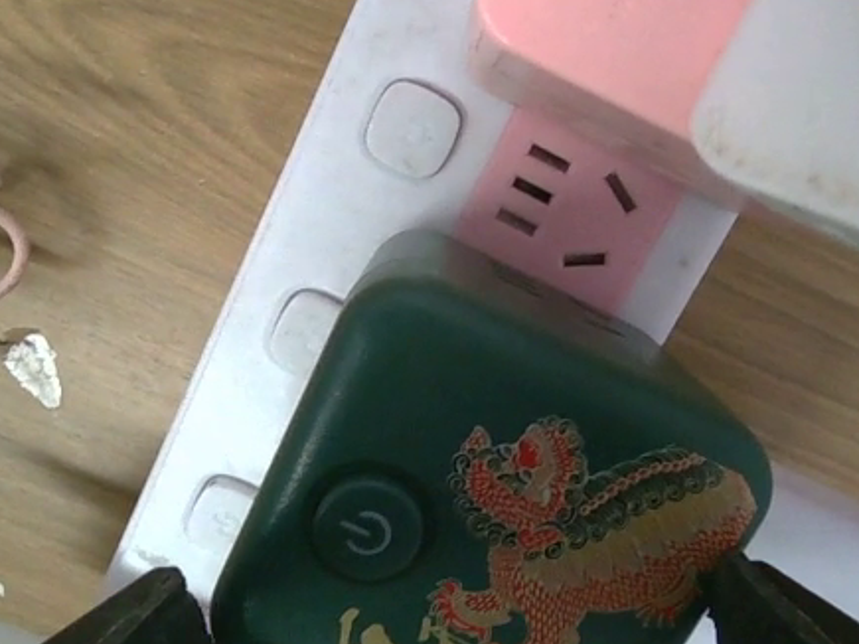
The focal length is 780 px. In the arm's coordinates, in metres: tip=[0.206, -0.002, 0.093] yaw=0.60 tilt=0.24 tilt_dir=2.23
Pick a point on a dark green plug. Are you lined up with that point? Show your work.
Dark green plug: pixel (494, 538)
Where the gripper would land: (461, 606)
Offset right in the image ≈ 0.005 m
Offset up in the image ≈ 0.010 m
Image right, in the arm's axes = (cos(yaw), sin(yaw)) = (cos(0.60), sin(0.60)) = (0.825, 0.565)
Image up, in the arm's axes = (-sin(yaw), cos(yaw)) = (-0.565, 0.825)
Move = offset right × image right + offset up × image up = 0.005 × (0.825, 0.565) + 0.010 × (-0.565, 0.825) = (-0.002, 0.011) m
Goal = tip + move = (0.206, -0.002) + (-0.002, 0.011) = (0.204, 0.009) m
Length of the move = √((-0.002)² + 0.011²) = 0.011 m
Lined up (within 0.02 m)? 0.011 < 0.02, so yes
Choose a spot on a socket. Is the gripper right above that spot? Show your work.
Socket: pixel (340, 241)
Where the gripper would land: (461, 606)
Offset right in the image ≈ -0.022 m
Offset up in the image ≈ 0.040 m
Image right, in the arm's axes = (cos(yaw), sin(yaw)) = (cos(0.60), sin(0.60)) = (0.825, 0.565)
Image up, in the arm's axes = (-sin(yaw), cos(yaw)) = (-0.565, 0.825)
Move = offset right × image right + offset up × image up = -0.022 × (0.825, 0.565) + 0.040 × (-0.565, 0.825) = (-0.041, 0.021) m
Goal = tip + move = (0.206, -0.002) + (-0.041, 0.021) = (0.165, 0.019) m
Length of the move = √((-0.041)² + 0.021²) = 0.046 m
Lined up (within 0.02 m)? 0.046 ≥ 0.02, so no
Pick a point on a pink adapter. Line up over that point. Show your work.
Pink adapter: pixel (613, 2)
Where the gripper would land: (461, 606)
Offset right in the image ≈ 0.015 m
Offset up in the image ≈ 0.068 m
Image right, in the arm's axes = (cos(yaw), sin(yaw)) = (cos(0.60), sin(0.60)) = (0.825, 0.565)
Image up, in the arm's axes = (-sin(yaw), cos(yaw)) = (-0.565, 0.825)
Move = offset right × image right + offset up × image up = 0.015 × (0.825, 0.565) + 0.068 × (-0.565, 0.825) = (-0.026, 0.065) m
Goal = tip + move = (0.206, -0.002) + (-0.026, 0.065) = (0.180, 0.063) m
Length of the move = √((-0.026)² + 0.065²) = 0.070 m
Already lined up (within 0.02 m)? 0.070 ≥ 0.02, so no
